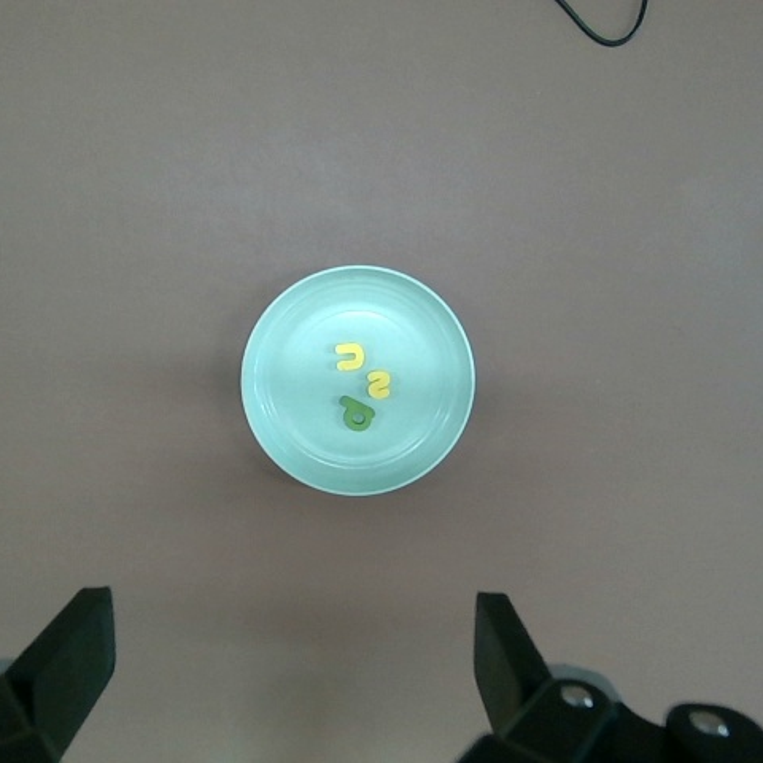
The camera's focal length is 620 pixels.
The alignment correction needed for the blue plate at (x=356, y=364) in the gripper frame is 1.1 inches right and 1.3 inches up.
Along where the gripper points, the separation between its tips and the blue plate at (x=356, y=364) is 15.0 inches.
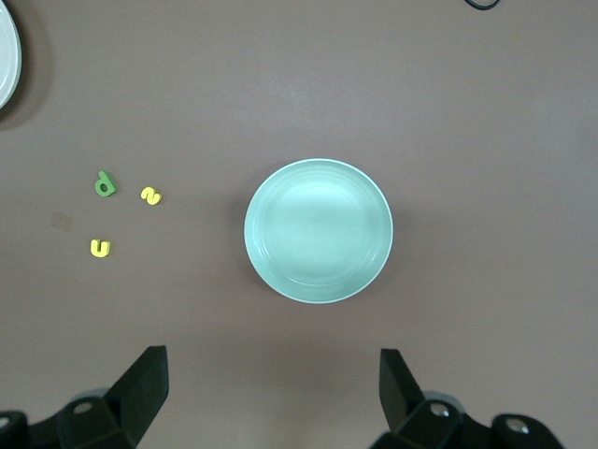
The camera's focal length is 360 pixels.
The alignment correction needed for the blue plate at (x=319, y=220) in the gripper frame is 1.5 inches right and 1.1 inches up.
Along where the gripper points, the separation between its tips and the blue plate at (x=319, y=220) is 13.3 inches.
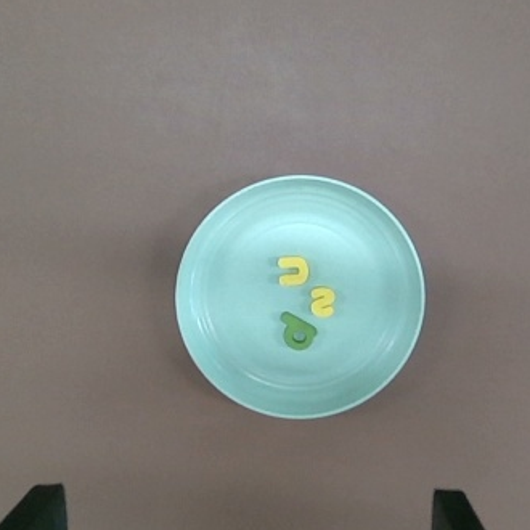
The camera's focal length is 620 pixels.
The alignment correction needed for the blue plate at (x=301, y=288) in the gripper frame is 0.7 inches right and 0.4 inches up.
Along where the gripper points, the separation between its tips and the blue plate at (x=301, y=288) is 13.9 inches.
